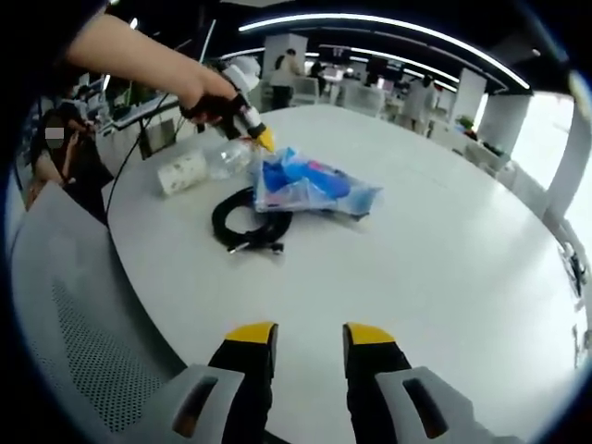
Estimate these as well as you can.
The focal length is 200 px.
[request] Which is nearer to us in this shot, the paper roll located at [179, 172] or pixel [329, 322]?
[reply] Between the paper roll located at [179, 172] and pixel [329, 322], the one closer to the camera is pixel [329, 322].
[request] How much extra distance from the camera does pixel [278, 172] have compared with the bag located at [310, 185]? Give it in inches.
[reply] The depth gap between the bag located at [310, 185] and the farther pixel [278, 172] is 2.4in.
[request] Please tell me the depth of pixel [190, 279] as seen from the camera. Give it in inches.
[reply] Looking through the camera, pixel [190, 279] is about 7.2in away.
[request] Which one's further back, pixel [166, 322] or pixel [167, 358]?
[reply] As for pixel [166, 322] and pixel [167, 358], the farther away is pixel [166, 322].
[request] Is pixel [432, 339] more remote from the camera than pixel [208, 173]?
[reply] No.
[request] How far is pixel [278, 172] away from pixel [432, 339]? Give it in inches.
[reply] The Euclidean distance from pixel [278, 172] to pixel [432, 339] measures 11.9in.
